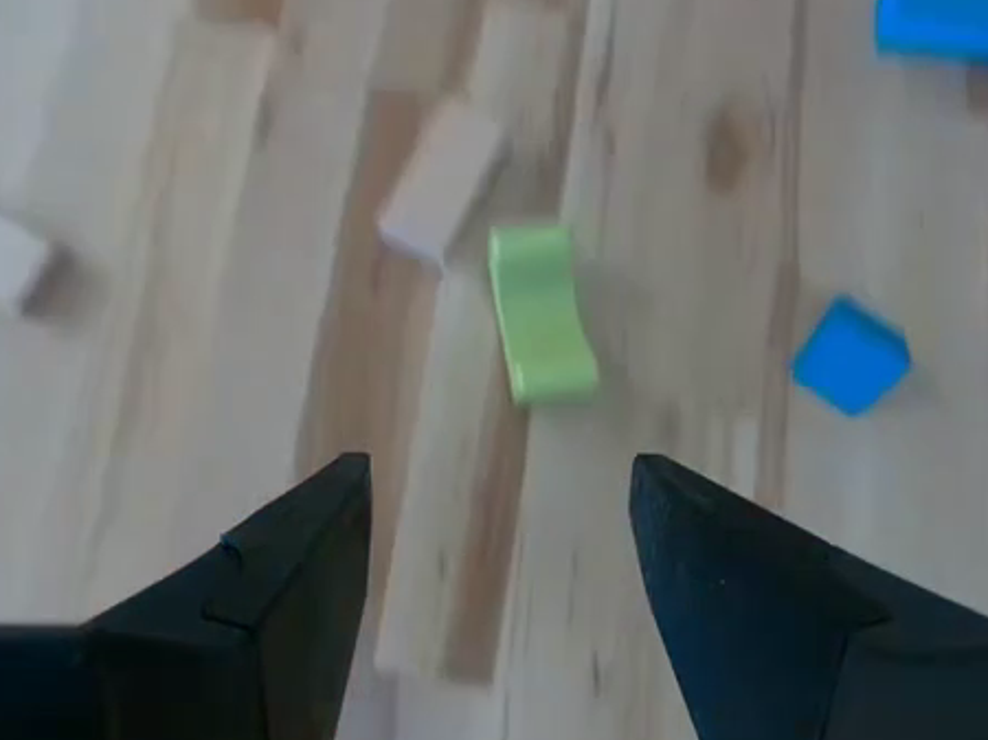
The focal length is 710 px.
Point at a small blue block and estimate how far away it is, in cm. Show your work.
Pixel: (850, 363)
Opposite edges: (812, 333), (892, 386)
Apparent size = √((892 - 812)² + (386 - 333)²) = 96 px
Actual size ≈ 3.4 cm
Depth = focal length × actual size / apparent size = 710 × 3.4 / 96 = 25.1 cm
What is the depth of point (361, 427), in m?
0.280
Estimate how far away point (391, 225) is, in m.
0.283
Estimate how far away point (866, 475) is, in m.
0.278
